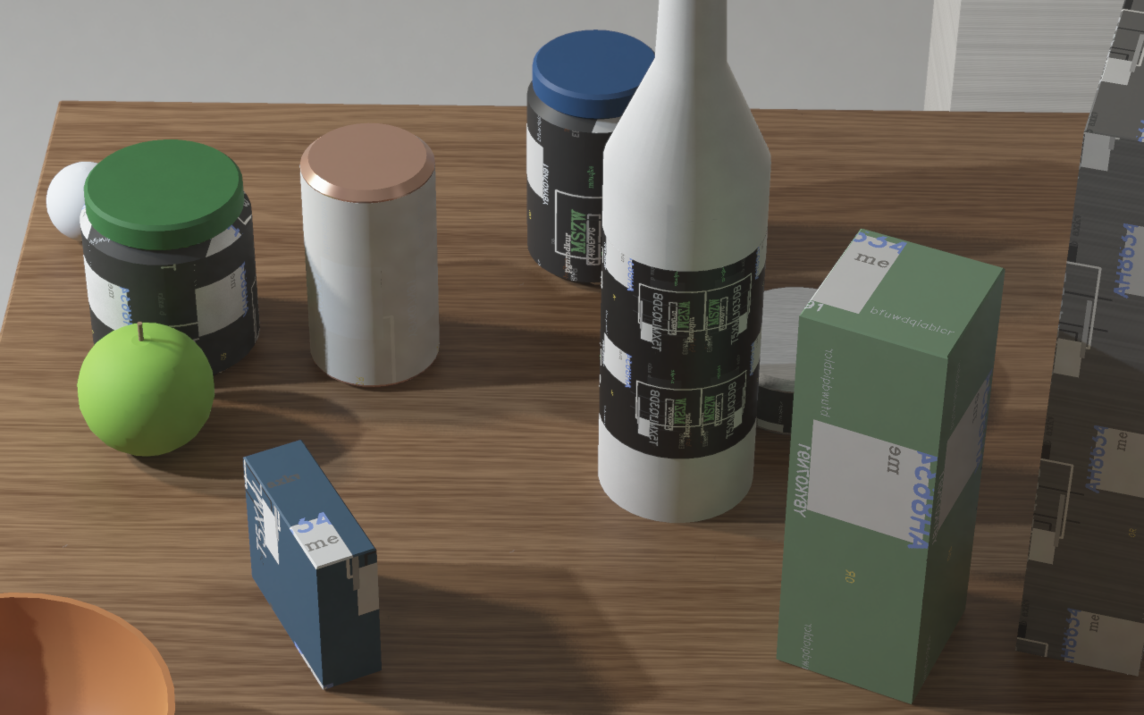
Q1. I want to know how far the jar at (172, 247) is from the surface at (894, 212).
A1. Approximately 41 centimetres

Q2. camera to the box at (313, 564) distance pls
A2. Approximately 135 centimetres

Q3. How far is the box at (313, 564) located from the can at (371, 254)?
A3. Approximately 21 centimetres

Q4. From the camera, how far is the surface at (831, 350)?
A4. Approximately 129 centimetres

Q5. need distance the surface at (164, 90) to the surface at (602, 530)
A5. Approximately 182 centimetres

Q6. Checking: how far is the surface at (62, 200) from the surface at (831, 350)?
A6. Approximately 52 centimetres

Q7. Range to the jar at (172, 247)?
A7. Approximately 151 centimetres

